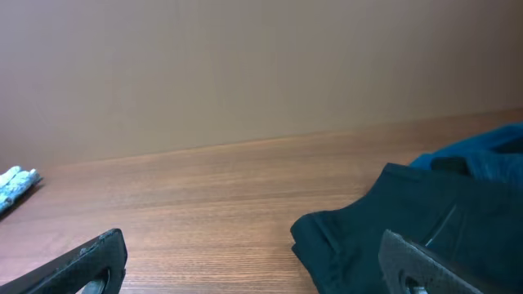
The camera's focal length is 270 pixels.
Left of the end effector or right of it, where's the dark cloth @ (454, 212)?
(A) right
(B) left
A

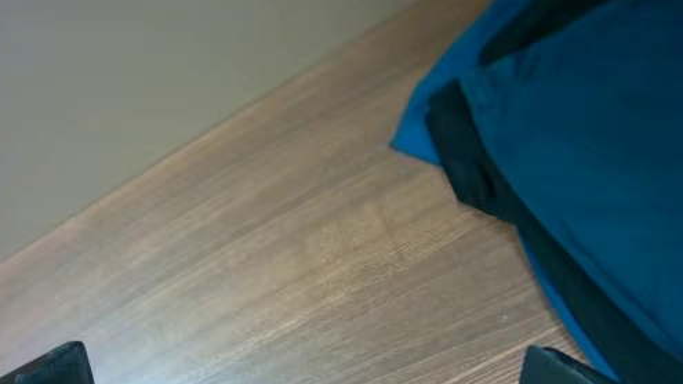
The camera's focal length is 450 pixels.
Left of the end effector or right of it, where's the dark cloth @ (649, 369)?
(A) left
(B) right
B

